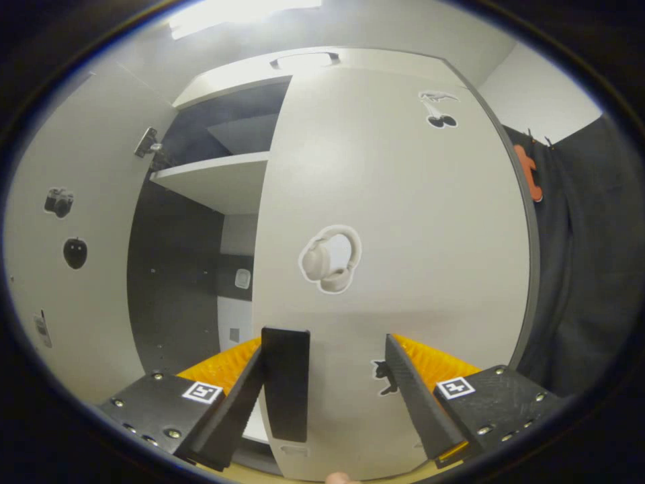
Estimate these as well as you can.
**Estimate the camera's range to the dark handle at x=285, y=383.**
Its depth is about 4.6 in.

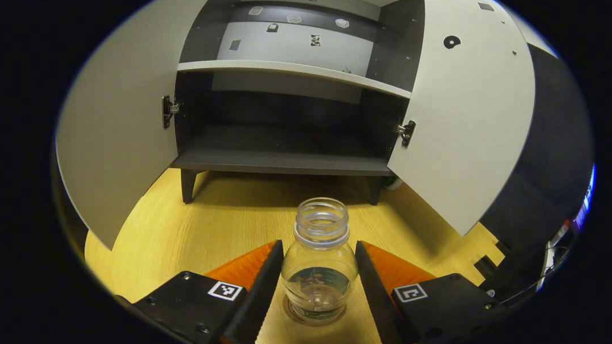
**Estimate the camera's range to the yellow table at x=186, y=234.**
Its depth is about 10.8 in.

